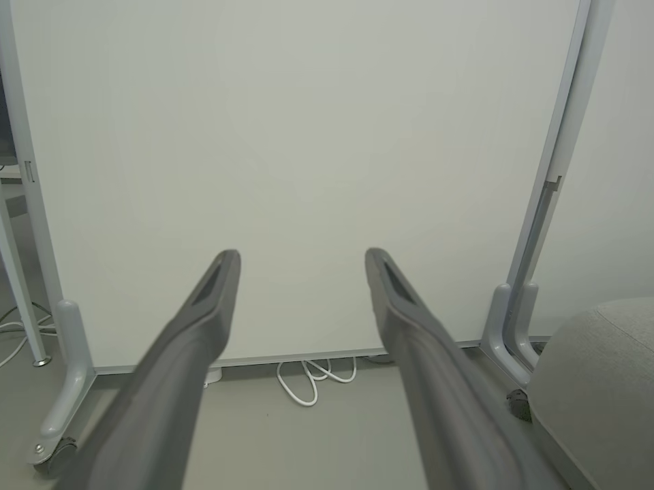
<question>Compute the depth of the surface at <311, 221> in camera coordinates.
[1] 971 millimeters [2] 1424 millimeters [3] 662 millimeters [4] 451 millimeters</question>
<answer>3</answer>
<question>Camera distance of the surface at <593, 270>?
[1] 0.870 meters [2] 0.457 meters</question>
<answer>1</answer>
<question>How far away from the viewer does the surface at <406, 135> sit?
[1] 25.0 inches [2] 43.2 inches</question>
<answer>1</answer>
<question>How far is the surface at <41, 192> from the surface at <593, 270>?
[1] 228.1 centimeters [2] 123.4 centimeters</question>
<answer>2</answer>
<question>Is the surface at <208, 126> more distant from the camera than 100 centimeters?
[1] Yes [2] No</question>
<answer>2</answer>
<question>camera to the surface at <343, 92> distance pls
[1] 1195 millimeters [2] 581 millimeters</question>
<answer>2</answer>
